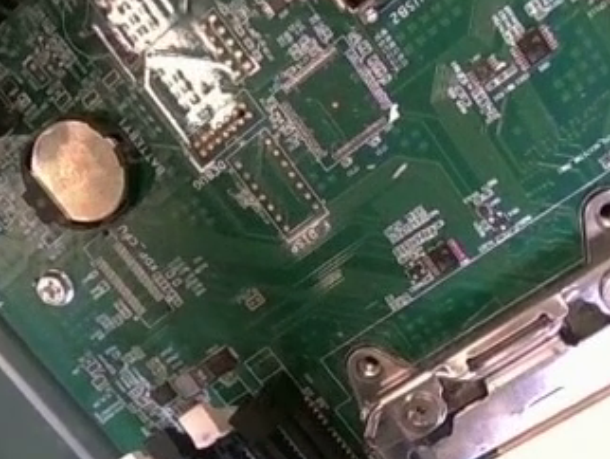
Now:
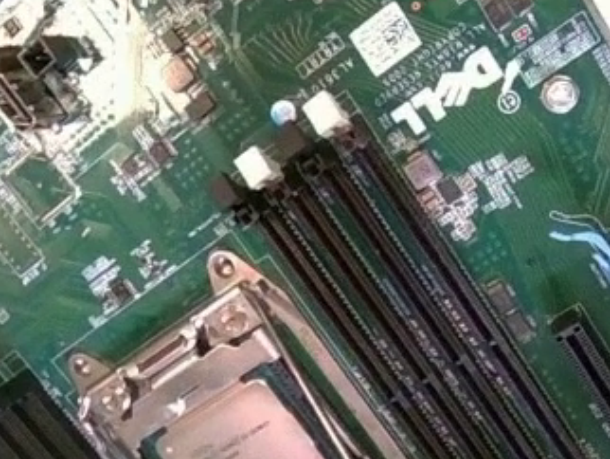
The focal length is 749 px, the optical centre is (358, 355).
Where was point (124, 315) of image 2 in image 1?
[439, 291]
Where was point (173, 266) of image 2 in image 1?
[527, 217]
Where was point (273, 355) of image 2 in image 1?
out of view
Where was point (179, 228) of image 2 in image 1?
[545, 161]
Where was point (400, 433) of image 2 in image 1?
out of view
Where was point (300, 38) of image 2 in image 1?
out of view
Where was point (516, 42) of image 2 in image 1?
out of view
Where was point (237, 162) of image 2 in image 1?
out of view
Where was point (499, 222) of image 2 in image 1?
out of view
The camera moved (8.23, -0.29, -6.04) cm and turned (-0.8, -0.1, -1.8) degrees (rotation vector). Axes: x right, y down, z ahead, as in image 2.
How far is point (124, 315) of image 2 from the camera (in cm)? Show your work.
Same point in image 1: (439, 291)
Lens distortion: small
Corrected for the turn = (439, 291) rotated by (0.8, 0.1, 1.8) degrees = (443, 283)
Disparity in x = 443 - 124 = 319 px
Pixels from centre = 443 - 358 = 85 px
Depth = (focal length * move right - pixels from centre * move ahead) / disparity = (749 * 8.23 - 85 * (-6.04)) / 319 = (6164.27 - (-513.4)) / 319 = 6677.67 / 319 = 20.9 cm
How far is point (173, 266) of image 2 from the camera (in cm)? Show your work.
Same point in image 1: (527, 217)
Lens distortion: small
Corrected for the turn = (527, 217) rotated by (0.8, 0.1, 1.8) degrees = (533, 212)
Disparity in x = 533 - 173 = 360 px
Pixels from centre = 533 - 358 = 175 px
Depth = (focal length * move right - pixels from centre * move ahead) / disparity = (749 * 8.23 - 175 * (-6.04)) / 360 = (6164.27 - (-1057)) / 360 = 7221.27 / 360 = 20.1 cm
